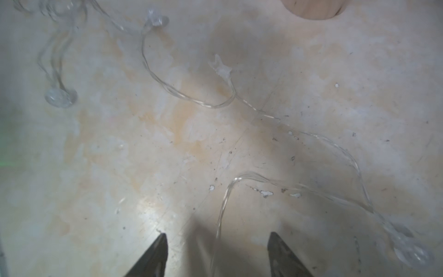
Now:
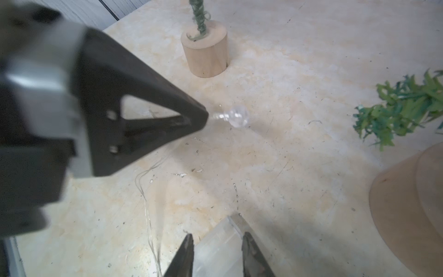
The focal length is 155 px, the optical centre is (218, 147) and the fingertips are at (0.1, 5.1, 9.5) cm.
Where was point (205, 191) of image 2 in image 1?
[304, 236]
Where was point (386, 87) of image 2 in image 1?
out of view
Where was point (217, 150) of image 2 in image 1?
[328, 166]
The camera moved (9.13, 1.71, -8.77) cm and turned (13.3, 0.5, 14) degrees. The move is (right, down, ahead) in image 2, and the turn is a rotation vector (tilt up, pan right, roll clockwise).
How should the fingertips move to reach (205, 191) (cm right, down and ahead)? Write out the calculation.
In image 1: (304, 236)
Lens distortion: small
Without the rotation = (304, 236) rotated by (-13.3, -0.5, -14) degrees = (343, 262)
Disparity in x = 343 - 205 = 138 px
Pixels from centre = 343 - 218 = 125 px
Depth = (focal length × move right - pixels from centre × move ahead) / disparity = (155 × 9.13 - 125 × (-8.77)) / 138 = (1415.15 - (-1096.25)) / 138 = 2511.4 / 138 = 18.2 cm
Right of the camera ≈ -1.5 cm
Down from the camera ≈ 4.9 cm
From the fingertips = (right, down, depth) - fingertips = (-1.5, 4.9, 18.2) - (0.1, 5.1, 9.5) = (-1.6, -0.2, 8.7) cm
Between the fingers? no
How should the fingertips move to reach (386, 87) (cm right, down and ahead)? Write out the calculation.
In image 1: out of view, so can't triangulate
Depth by eye ≈ 9.5 cm
Right of the camera ≈ 10.4 cm
Down from the camera ≈ -3.5 cm
From the fingertips = (right, down, depth) - fingertips = (10.4, -3.5, 9.5) - (0.1, 5.1, 9.5) = (10.3, -8.6, 0.0) cm
Between the fingers? no
